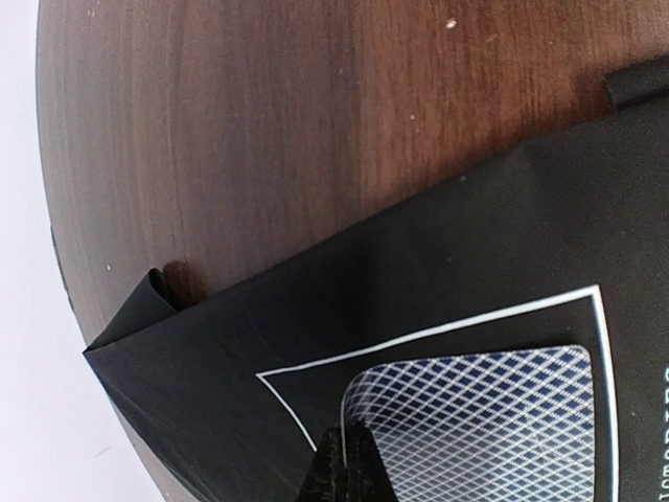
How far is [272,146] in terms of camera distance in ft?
0.286

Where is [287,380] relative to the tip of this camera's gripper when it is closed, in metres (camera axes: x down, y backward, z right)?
(-0.017, -0.007, -0.018)

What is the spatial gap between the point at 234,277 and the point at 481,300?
0.077m

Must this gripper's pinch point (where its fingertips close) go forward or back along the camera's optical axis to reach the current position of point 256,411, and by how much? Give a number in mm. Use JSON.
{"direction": "forward", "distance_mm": 21}

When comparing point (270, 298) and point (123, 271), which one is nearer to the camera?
point (270, 298)

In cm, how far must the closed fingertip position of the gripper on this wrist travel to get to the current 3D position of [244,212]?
7.3

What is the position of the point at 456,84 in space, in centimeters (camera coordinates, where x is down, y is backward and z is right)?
(-3.5, -6.1, 2.2)

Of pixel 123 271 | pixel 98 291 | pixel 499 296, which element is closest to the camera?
pixel 499 296

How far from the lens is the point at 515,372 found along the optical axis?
0.064m

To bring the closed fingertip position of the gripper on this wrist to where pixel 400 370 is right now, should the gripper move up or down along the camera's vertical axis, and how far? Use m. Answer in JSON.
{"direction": "up", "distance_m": 0.027}

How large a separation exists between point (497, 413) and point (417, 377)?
21 mm

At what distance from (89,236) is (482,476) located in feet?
0.752

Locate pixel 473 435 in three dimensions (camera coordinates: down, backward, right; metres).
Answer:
(0.042, -0.075, 0.031)

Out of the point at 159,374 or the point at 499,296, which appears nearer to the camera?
the point at 499,296

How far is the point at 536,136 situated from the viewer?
56 mm

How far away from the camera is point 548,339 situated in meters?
0.060

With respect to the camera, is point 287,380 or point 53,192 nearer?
point 287,380

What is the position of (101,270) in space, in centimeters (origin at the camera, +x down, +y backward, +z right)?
(0.5, -17.8, -14.6)

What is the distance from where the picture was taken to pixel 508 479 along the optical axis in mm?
73

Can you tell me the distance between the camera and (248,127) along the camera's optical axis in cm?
8.9

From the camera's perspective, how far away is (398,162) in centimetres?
7.2

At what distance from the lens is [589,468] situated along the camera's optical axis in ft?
0.201

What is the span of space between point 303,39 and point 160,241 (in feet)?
0.317

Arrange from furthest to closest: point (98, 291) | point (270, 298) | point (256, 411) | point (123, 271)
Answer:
1. point (98, 291)
2. point (123, 271)
3. point (256, 411)
4. point (270, 298)

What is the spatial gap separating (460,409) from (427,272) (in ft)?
0.115

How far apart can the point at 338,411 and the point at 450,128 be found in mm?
81

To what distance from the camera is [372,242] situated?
0.231 feet
